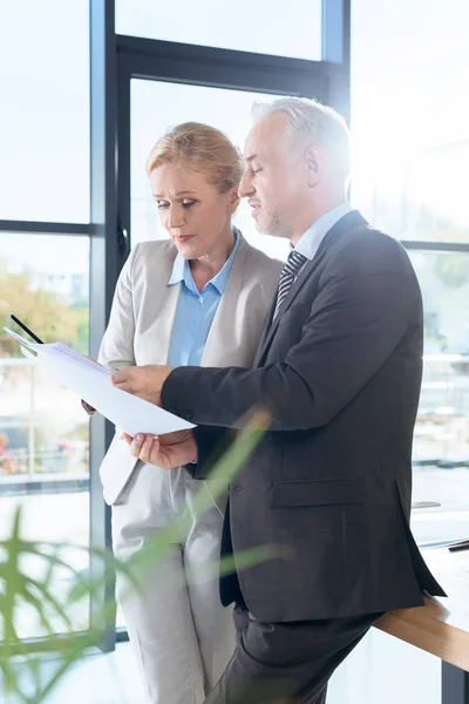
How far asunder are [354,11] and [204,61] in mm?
706

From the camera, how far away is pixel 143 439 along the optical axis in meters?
1.66

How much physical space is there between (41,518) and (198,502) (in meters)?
3.04

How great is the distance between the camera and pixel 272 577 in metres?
1.42

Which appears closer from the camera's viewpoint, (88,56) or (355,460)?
(355,460)

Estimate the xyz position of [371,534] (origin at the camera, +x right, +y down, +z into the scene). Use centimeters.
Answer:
(21, 28, 140)

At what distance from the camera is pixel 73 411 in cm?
338

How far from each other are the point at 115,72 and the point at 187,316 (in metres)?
1.66

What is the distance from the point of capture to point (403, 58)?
3.83m

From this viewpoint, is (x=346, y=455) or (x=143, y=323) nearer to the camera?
(x=346, y=455)

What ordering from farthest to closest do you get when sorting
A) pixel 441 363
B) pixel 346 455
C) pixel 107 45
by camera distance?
1. pixel 441 363
2. pixel 107 45
3. pixel 346 455

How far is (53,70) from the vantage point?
3.30 m

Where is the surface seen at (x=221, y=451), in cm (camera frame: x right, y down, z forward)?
(-2, 18, 162)

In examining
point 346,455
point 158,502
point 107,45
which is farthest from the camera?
point 107,45

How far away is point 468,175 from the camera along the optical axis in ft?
13.0

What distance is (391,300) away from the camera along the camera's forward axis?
1.38 meters

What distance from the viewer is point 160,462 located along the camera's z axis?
5.56ft

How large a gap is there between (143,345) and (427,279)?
2.34 metres

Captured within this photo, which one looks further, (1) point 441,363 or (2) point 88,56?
(1) point 441,363

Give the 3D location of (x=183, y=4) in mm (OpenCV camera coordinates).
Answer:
(-194, -1322, 3426)

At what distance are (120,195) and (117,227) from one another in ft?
0.41

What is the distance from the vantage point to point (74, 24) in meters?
3.32

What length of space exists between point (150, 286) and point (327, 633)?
0.85 metres
